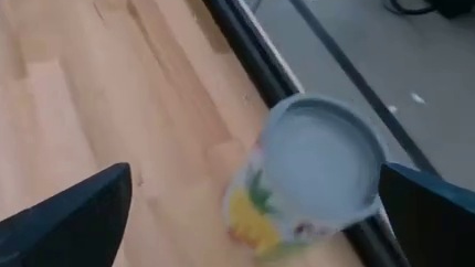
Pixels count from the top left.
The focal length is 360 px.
Prompt: To line the hand up with the pineapple label, how far left or right, and how far up or down in millimeters?
Response: right 28 and down 32

Prompt: How far in front of the end effector tip, along its axis, is the pineapple label in millimeters? Leave out the unit.
Response: 52

